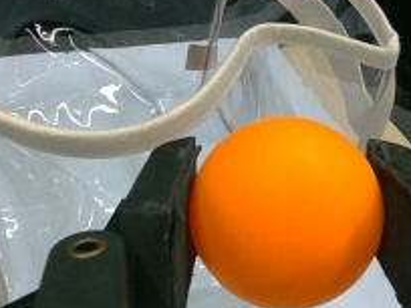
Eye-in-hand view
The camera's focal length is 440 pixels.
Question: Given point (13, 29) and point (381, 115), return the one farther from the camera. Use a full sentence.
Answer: Between point (13, 29) and point (381, 115), the greater distance from the camera belongs to point (13, 29).

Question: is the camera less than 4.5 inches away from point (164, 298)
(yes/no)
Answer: yes

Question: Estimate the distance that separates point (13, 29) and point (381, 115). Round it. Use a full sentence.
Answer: distance from point (13, 29) to point (381, 115) is roughly 12 inches

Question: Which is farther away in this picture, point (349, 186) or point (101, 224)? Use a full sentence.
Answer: Given point (349, 186) and point (101, 224), the farther one from the lens is point (101, 224).

